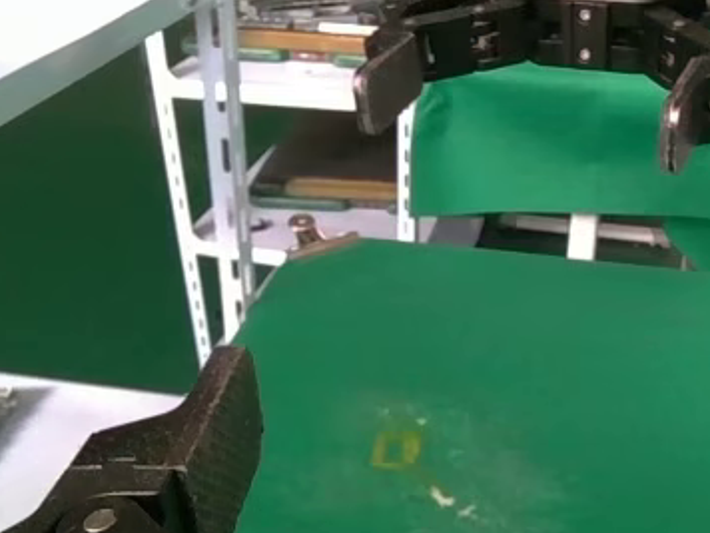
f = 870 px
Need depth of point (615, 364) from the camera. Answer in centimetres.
61 centimetres
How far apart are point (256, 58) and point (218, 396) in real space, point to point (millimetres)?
1335 millimetres
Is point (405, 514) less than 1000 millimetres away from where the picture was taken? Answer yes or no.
Yes
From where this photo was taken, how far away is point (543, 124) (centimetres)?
120 centimetres
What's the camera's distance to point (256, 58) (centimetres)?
142 centimetres
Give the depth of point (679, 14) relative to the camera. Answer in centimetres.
28 centimetres
